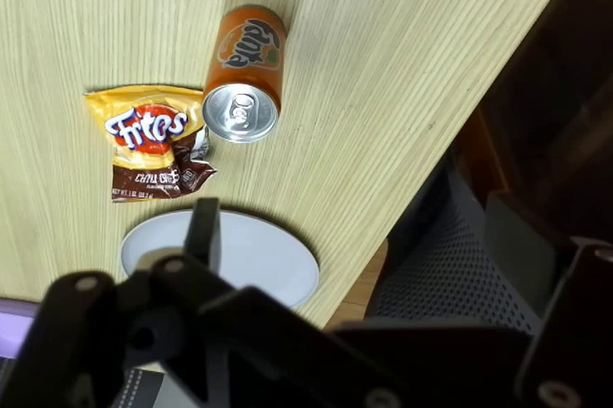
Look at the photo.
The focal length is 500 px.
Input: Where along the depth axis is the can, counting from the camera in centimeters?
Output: 34.5 cm
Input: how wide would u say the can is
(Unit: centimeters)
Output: 5.2 cm
